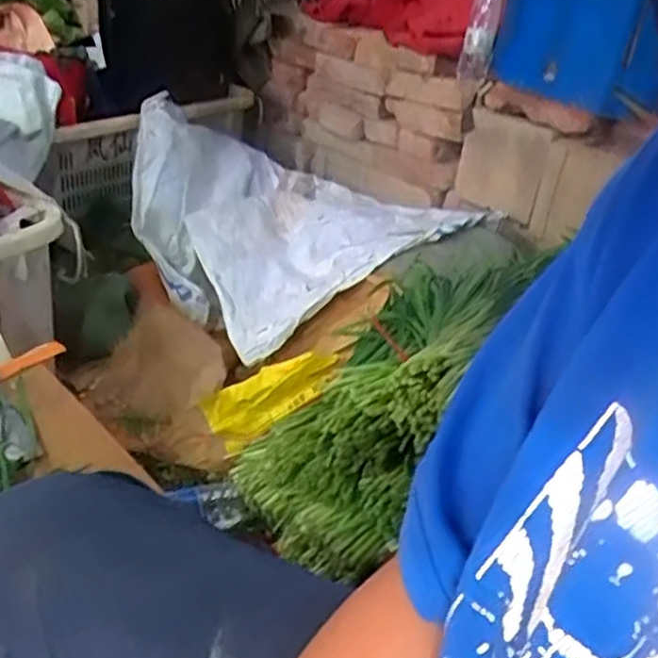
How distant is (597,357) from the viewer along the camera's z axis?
225mm

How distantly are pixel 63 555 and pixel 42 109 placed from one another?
3.390ft

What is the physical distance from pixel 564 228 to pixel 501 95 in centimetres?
30.4

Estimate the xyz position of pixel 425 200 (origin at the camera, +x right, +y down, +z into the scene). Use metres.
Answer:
(0.218, -0.290, 1.644)

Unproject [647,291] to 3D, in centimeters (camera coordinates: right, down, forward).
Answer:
(9.3, -1.1, 21.3)

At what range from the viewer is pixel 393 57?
65.87 inches

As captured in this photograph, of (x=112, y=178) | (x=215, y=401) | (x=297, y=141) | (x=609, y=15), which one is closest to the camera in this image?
(x=215, y=401)

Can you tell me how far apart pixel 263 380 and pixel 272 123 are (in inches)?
38.31

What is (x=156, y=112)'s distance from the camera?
1.432m

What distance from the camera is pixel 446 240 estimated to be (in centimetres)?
138.6

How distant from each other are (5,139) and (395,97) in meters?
0.834

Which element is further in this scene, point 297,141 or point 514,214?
point 297,141

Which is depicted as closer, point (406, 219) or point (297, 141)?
point (406, 219)

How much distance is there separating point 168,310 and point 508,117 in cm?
77.4

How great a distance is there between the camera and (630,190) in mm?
244

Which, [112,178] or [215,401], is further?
[112,178]

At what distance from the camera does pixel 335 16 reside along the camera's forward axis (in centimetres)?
172.2

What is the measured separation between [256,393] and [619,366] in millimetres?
871

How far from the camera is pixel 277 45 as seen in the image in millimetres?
1766

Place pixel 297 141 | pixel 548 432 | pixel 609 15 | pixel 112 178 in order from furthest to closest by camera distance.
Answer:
pixel 297 141 > pixel 112 178 > pixel 609 15 > pixel 548 432

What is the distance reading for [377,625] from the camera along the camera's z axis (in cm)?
33.0

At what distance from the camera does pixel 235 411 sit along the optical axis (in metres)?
1.076

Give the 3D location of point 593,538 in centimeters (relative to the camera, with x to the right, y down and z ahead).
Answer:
(7.0, 5.5, 19.3)
